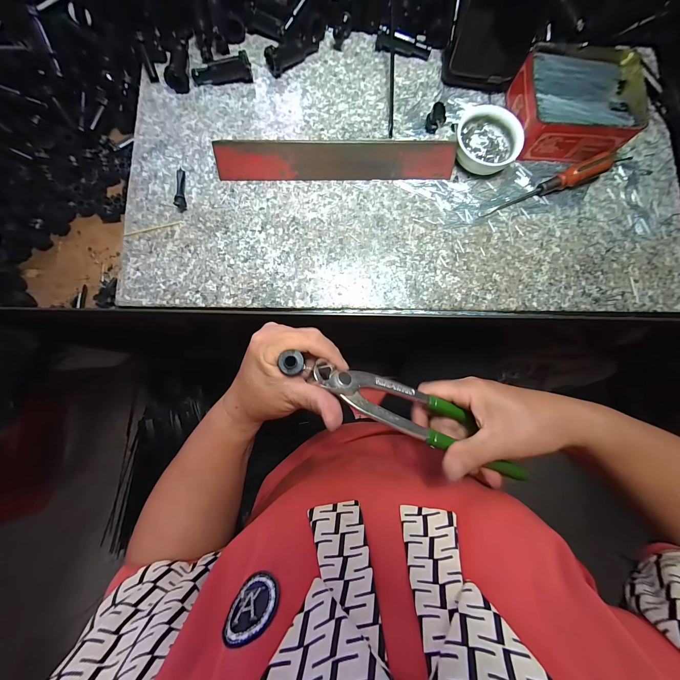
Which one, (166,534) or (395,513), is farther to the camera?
(166,534)

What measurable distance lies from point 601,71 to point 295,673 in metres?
0.597

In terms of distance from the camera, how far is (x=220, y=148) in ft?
0.985

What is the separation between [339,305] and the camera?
30.4 cm

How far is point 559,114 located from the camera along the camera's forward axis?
31.5 cm

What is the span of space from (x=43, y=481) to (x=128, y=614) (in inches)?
52.15

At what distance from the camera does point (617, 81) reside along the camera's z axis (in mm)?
328

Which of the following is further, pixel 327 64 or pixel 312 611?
pixel 327 64

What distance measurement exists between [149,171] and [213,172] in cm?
7.1

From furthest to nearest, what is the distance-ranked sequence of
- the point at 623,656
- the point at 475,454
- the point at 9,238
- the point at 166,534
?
the point at 9,238
the point at 166,534
the point at 475,454
the point at 623,656

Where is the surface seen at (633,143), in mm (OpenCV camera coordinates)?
(365, -244, 356)

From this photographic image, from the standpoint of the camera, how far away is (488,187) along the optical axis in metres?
0.335

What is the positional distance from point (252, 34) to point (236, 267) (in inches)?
11.88

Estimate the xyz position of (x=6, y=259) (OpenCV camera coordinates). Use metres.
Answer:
(-0.360, -0.087, 0.310)

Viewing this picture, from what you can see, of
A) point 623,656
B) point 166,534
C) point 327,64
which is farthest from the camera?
point 327,64

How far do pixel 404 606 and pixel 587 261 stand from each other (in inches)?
15.04

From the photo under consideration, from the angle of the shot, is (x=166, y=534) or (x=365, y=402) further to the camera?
(x=166, y=534)

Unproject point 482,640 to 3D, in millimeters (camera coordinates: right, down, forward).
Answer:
(71, 151, 144)

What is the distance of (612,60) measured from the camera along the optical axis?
12.70 inches

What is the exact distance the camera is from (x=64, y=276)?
1.070ft

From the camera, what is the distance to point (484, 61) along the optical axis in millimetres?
710

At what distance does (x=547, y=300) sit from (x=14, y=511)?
1693mm

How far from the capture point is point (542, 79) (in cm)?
31.9
